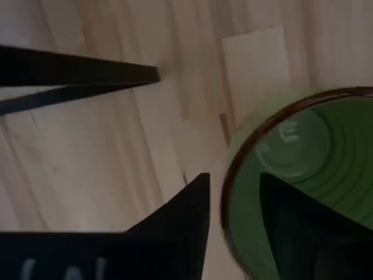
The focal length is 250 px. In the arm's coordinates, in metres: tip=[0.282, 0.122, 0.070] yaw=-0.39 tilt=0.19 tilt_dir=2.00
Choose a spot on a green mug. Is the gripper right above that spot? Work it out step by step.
Green mug: at (340, 179)
Where the gripper would land: (246, 143)
Error right in the picture ≈ 0.053 m
Error up in the picture ≈ -0.008 m
Picture right, in the arm's axes = (cos(yaw), sin(yaw)) = (cos(-0.39), sin(-0.39)) = (0.925, -0.380)
Picture up, in the arm's axes = (-sin(yaw), cos(yaw)) = (0.380, 0.925)
Move = error right · picture right + error up · picture up = 0.053 · (0.925, -0.380) + (-0.008) · (0.380, 0.925) = (0.046, -0.028) m
New position = tip + move = (0.282, 0.122) + (0.046, -0.028) = (0.328, 0.094) m
Length of the move = √(0.046² + (-0.028)²) = 0.054 m
Lined up (within 0.02 m)? 0.054 ≥ 0.02, so no
